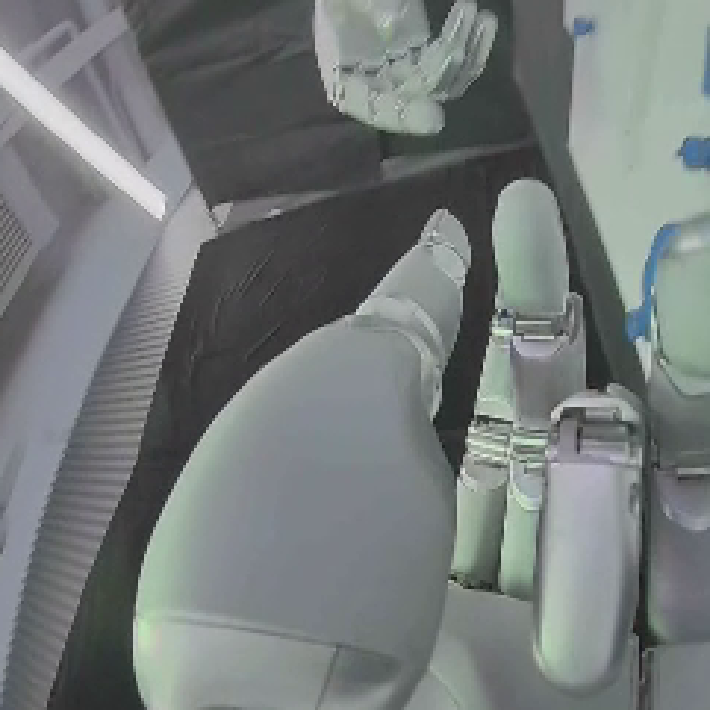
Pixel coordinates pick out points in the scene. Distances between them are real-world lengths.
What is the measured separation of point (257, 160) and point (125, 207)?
1241mm

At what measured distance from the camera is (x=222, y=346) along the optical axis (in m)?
1.230

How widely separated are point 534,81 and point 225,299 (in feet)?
3.581

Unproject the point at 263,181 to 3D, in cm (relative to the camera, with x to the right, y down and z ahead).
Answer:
(-35.5, -52.1, 145.9)

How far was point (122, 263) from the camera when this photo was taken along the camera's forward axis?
1.954m

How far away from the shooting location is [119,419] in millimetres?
1437

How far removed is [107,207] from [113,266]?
43.3 centimetres

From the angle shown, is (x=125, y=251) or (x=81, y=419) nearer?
(x=81, y=419)

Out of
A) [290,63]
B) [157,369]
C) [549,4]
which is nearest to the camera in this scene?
[549,4]

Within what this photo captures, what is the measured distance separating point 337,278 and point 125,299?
130.0cm

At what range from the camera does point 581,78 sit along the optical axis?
0.306 m

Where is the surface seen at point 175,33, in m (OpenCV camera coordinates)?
(-0.652, -0.868, 1.170)

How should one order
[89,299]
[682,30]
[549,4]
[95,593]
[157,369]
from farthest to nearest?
1. [89,299]
2. [157,369]
3. [95,593]
4. [549,4]
5. [682,30]

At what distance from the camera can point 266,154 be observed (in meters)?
1.393

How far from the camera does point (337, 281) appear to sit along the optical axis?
1166mm

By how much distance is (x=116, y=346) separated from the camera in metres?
1.678

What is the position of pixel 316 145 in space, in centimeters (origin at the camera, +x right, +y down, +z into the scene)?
(-14.8, -58.7, 134.8)

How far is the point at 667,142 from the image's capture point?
17.1 cm

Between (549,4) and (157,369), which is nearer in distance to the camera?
(549,4)

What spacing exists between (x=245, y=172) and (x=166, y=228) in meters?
0.811

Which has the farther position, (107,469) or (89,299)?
(89,299)

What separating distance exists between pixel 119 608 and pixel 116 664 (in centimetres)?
12.4

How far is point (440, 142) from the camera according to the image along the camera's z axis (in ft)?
4.186
